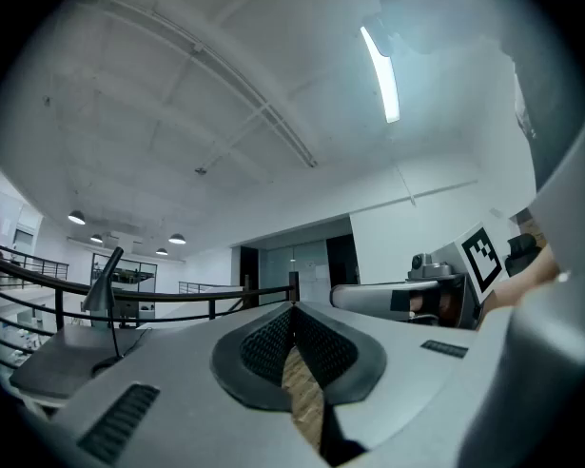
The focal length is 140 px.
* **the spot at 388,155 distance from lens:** 2.23 m
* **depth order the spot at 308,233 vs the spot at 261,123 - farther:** the spot at 308,233
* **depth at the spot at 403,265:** 1.86 m
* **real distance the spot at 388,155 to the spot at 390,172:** 0.41 m
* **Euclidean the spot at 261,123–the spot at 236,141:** 0.65 m
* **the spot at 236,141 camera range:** 2.43 m
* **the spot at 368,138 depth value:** 2.30 m
